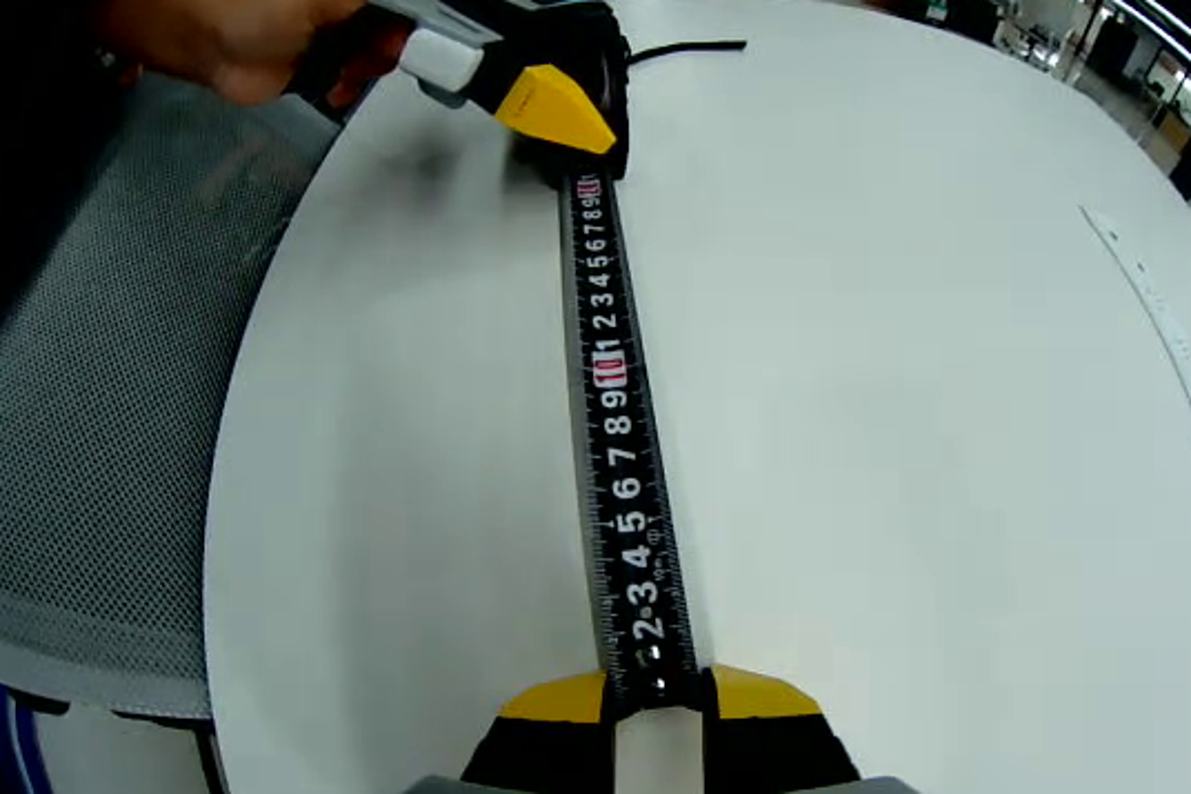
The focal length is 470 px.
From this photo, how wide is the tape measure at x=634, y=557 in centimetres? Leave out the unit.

2.3

